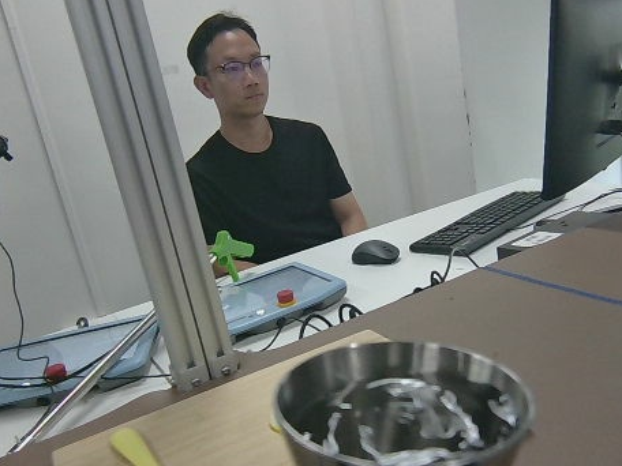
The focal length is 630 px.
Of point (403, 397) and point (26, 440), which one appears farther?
point (26, 440)

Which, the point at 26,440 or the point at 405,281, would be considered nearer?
the point at 26,440

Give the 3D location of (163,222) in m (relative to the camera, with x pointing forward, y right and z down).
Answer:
(0.612, -0.140, -0.009)

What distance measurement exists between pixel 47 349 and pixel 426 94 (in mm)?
1900

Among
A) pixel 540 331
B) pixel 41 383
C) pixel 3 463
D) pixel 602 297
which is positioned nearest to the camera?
pixel 3 463

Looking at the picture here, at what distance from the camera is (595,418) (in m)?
0.469

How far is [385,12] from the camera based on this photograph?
2618 mm

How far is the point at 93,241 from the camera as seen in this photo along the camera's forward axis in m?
2.480

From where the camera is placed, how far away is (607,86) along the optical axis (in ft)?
3.612

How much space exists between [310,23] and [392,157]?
0.678 m

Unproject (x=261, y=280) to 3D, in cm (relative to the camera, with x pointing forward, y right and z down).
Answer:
(123.9, -9.7, 9.2)

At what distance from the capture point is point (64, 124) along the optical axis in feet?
7.841

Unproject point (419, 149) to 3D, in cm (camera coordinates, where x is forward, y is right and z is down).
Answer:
(267.8, 45.7, -35.3)

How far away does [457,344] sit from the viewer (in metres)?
0.639

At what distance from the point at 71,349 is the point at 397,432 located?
1.015 meters

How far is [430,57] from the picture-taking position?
8.189ft

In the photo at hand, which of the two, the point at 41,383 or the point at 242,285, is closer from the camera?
the point at 41,383

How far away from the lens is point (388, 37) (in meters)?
2.647

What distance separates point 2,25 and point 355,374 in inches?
97.71

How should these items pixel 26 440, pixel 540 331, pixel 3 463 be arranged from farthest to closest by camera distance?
pixel 26 440
pixel 540 331
pixel 3 463

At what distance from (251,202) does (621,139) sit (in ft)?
3.008

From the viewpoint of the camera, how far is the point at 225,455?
49.1 cm

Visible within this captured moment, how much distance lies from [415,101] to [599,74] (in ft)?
5.192
